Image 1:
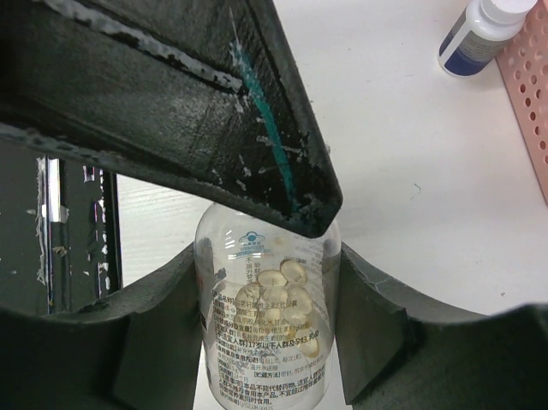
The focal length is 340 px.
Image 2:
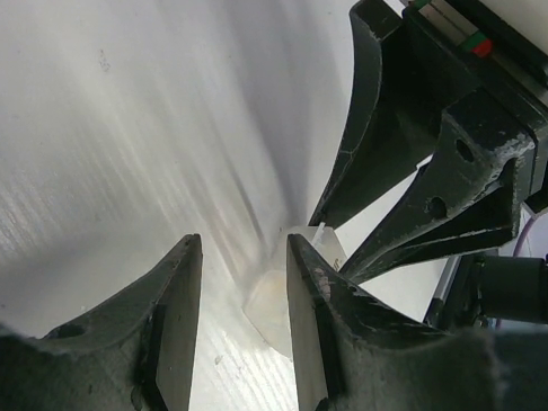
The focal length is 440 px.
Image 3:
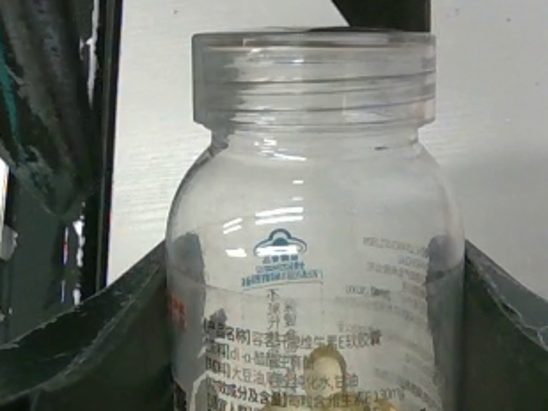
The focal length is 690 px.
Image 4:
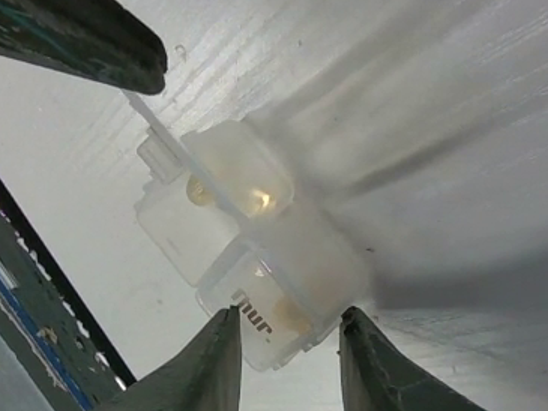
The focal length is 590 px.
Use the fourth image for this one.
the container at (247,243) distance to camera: 13.4 cm
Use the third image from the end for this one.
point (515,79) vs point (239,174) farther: point (239,174)
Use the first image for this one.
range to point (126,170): 6.5 cm
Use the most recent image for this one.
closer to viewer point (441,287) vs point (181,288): point (441,287)
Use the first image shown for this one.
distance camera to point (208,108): 6.3 cm
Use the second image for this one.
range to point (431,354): 4.1 cm
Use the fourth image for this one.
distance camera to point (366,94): 12.2 cm
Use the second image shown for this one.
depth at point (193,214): 17.5 cm
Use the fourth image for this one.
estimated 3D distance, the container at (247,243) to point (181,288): 7.9 cm
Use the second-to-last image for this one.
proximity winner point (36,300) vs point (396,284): point (396,284)
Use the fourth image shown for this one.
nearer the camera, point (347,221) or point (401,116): point (401,116)
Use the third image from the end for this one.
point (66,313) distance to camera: 13.3 cm
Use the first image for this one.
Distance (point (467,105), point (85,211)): 41.1 cm
